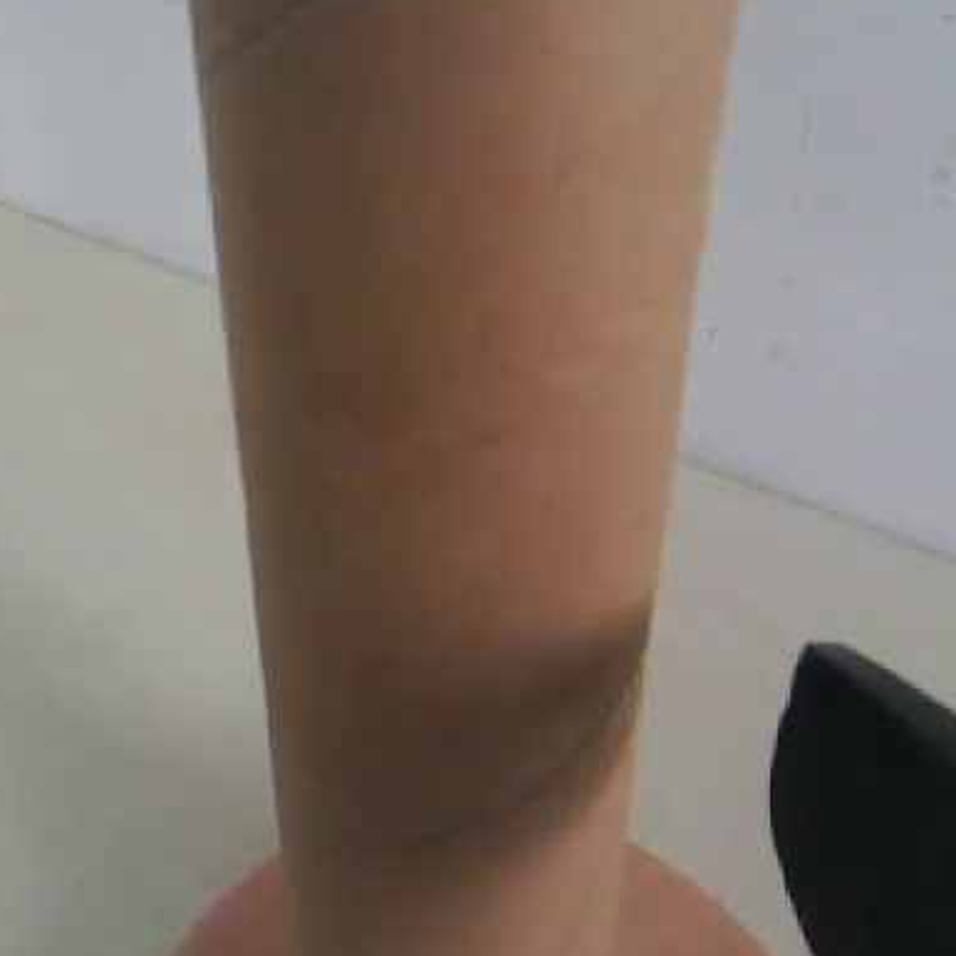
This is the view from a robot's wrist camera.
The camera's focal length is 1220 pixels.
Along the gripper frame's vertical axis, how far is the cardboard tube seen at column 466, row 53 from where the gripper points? Up by 65 mm
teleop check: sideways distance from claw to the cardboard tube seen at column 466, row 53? Right by 10 mm
